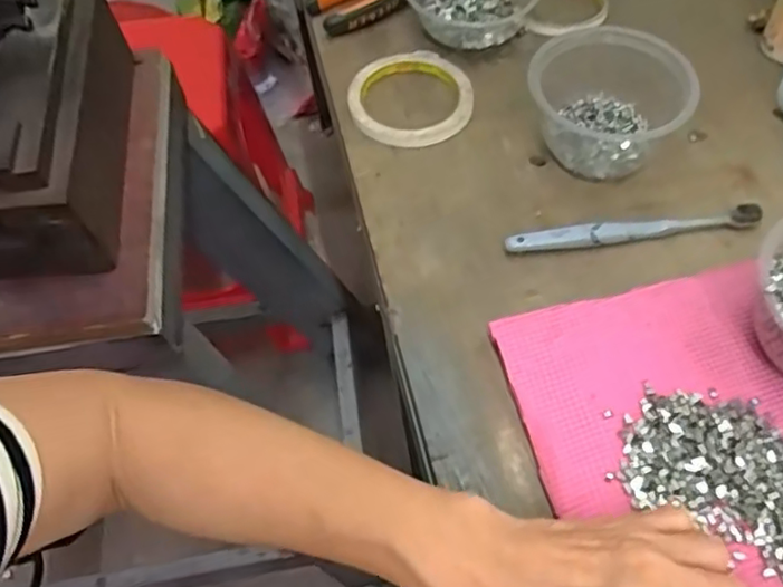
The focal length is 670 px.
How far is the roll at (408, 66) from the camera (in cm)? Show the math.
Edges: (347, 100), (474, 100)
Real span parallel to the image plane ≈ 10.1 cm
Apparent span = 474 − 347 = 127 px
Distance from the camera = focal length × real span / apparent span = 670 × 10.1 / 127 = 53.3 cm
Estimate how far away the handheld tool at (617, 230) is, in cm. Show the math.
Edges: (503, 245), (761, 214)
Real span parallel to the image plane ≈ 18.0 cm
Apparent span = √((761 − 503)² + (245 − 214)²) = 260 px
Distance from the camera = focal length × real span / apparent span = 670 × 18.0 / 260 = 46.4 cm
